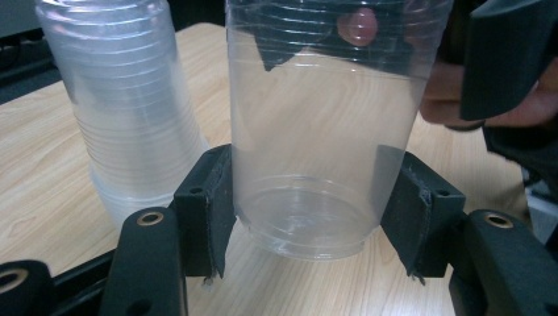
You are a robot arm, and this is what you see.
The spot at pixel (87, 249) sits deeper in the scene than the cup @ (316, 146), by 150 millimeters.
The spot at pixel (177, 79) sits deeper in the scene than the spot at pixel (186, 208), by 66 millimeters.
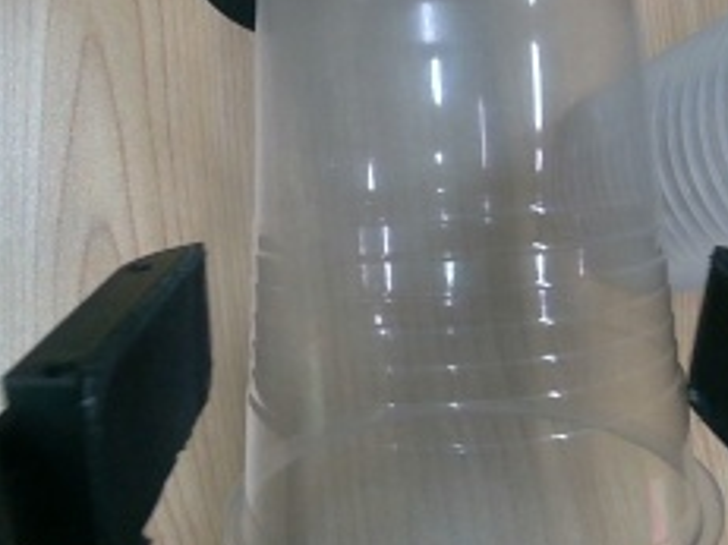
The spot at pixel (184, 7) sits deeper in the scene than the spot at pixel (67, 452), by 121 millimeters.
